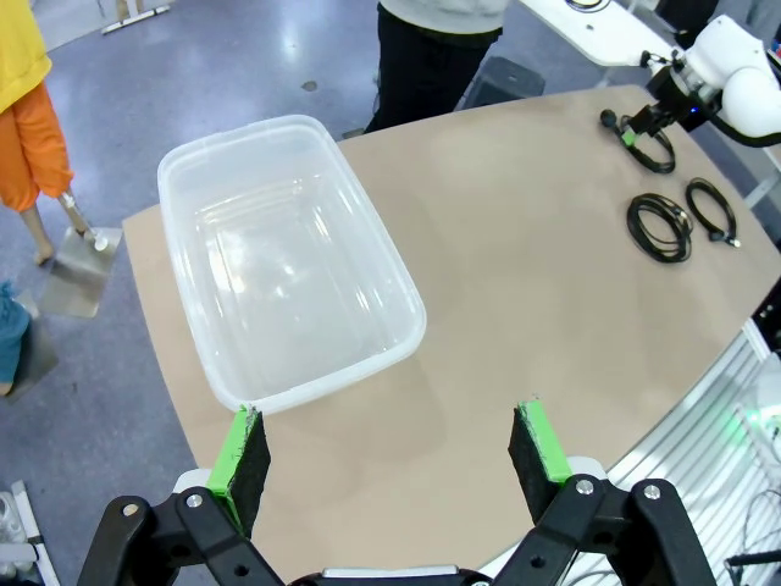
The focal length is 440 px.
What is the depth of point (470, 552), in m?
0.424
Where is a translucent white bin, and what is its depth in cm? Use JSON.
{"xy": [302, 302], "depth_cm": 51.6}
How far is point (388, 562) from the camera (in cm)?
40.8
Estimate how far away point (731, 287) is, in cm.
66.4
